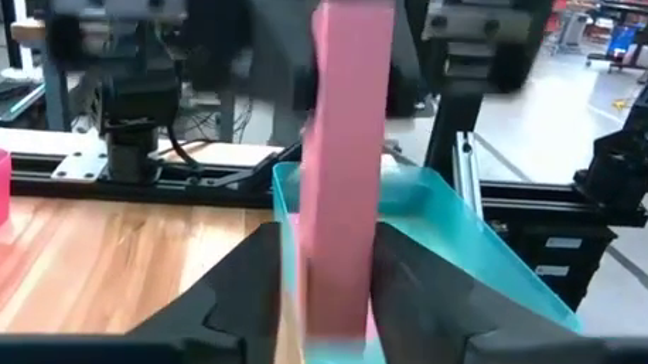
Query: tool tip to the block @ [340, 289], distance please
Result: ~1.6cm
